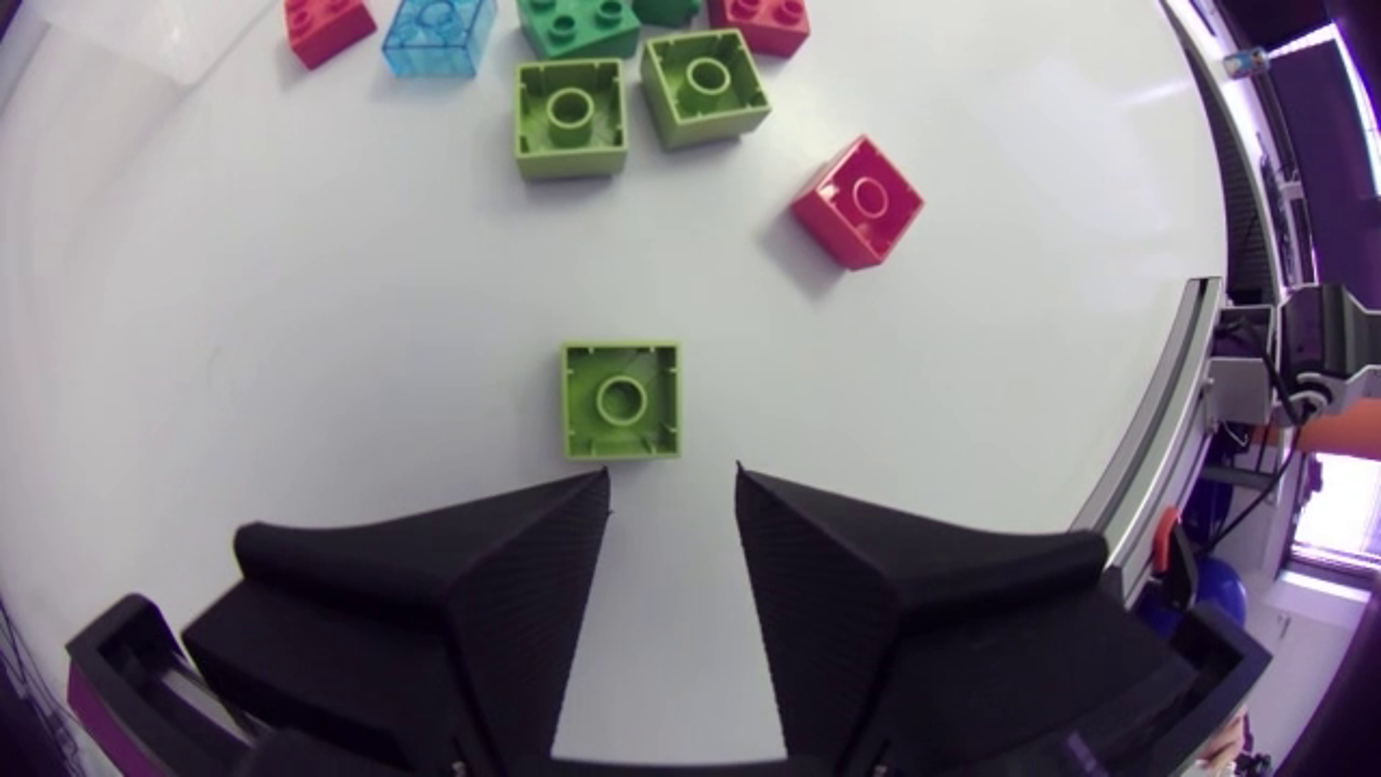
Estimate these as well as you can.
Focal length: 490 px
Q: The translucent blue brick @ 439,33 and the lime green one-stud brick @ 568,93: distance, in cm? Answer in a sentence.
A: The translucent blue brick @ 439,33 and the lime green one-stud brick @ 568,93 sit about 5.3 cm from each other.
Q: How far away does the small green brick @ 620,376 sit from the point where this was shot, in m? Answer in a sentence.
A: The camera is separated from the small green brick @ 620,376 by 0.139 m.
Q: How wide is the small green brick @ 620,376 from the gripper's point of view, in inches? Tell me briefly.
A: Width-wise, the small green brick @ 620,376 comes in at 1.3 in.
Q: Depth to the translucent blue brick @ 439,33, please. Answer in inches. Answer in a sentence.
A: From the viewpoint of this photo, the translucent blue brick @ 439,33 is 4.7 in away.
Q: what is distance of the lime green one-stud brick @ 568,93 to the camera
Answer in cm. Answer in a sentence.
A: In this image, the depth of the lime green one-stud brick @ 568,93 is roughly 12.6 cm.
